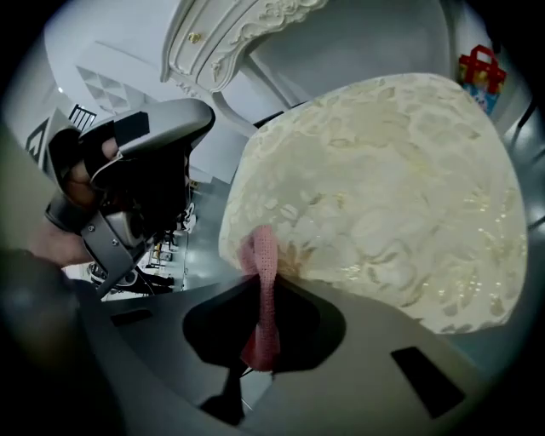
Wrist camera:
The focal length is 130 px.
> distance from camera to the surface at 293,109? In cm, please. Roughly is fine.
Around 15 centimeters.
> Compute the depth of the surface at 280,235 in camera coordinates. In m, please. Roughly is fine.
Around 0.11 meters.
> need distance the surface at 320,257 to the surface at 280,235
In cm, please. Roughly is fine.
Around 4 centimeters.
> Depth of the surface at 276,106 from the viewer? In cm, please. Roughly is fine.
Around 77 centimeters.
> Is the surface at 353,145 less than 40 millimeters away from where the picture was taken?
No.
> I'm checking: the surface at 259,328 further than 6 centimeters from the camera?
Yes.
